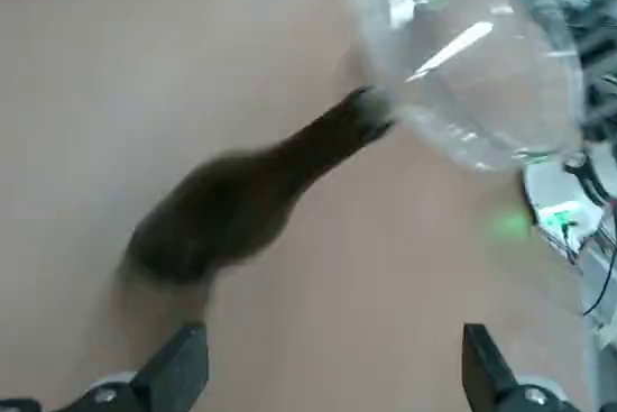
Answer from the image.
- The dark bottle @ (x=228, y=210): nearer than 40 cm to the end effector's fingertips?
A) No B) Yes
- B
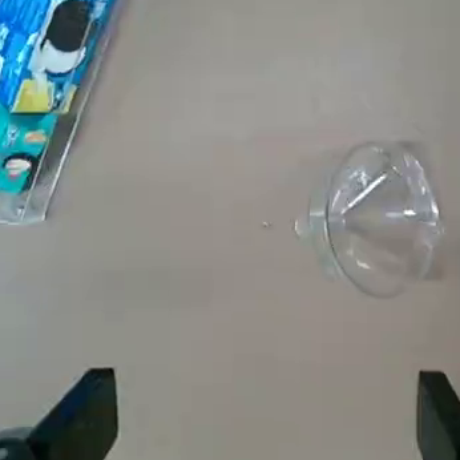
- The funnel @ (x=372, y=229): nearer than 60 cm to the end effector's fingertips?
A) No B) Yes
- B
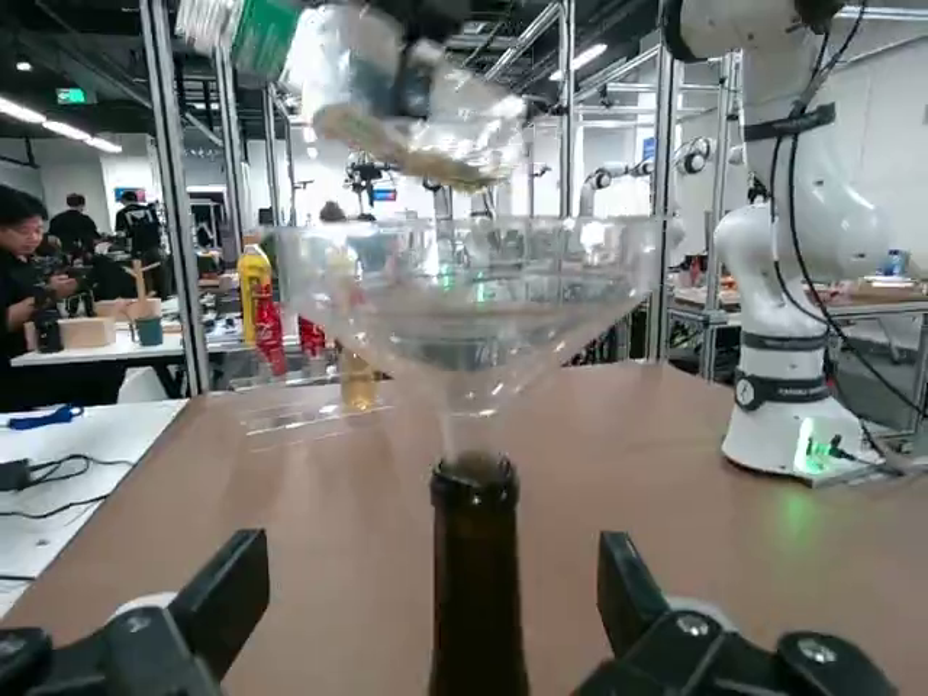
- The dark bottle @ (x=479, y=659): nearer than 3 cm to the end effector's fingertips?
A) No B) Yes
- A
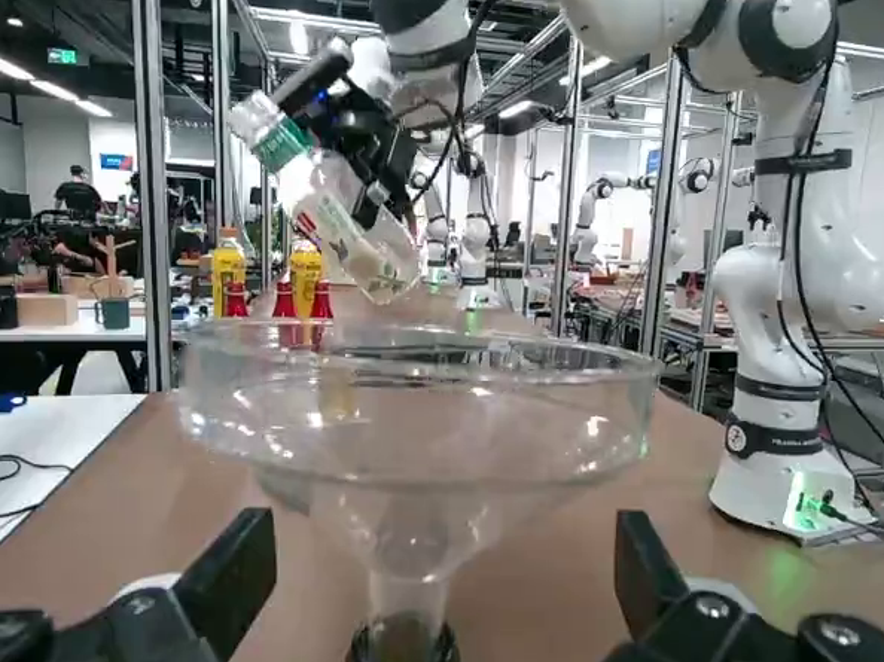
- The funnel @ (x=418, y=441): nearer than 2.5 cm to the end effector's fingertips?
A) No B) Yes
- A
